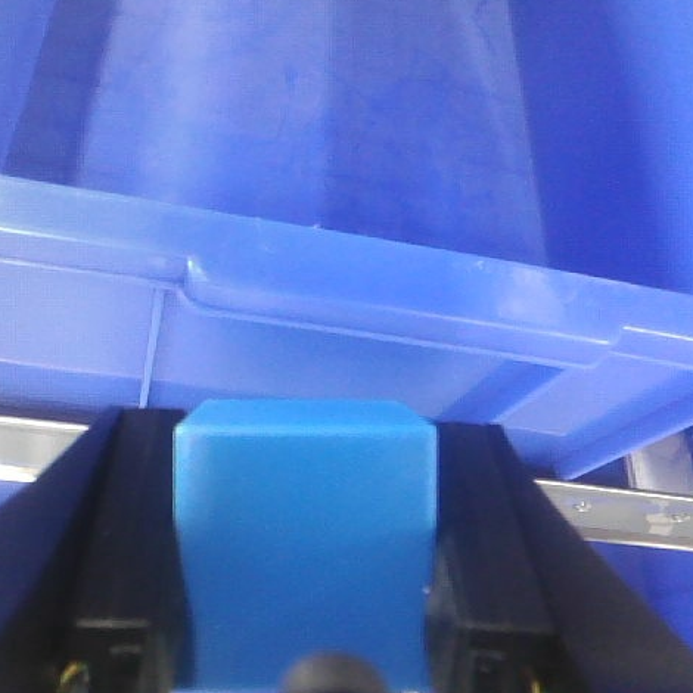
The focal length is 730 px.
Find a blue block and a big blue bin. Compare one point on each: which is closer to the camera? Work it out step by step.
Blue block: pixel (305, 499), depth ~ 9.4 cm
Big blue bin: pixel (463, 204), depth ~ 44.3 cm
Comparison: 9.4 < 44.3
Closer to the camera: blue block
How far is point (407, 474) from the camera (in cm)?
9.4
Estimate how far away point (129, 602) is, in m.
0.079
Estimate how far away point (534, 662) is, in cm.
7.3
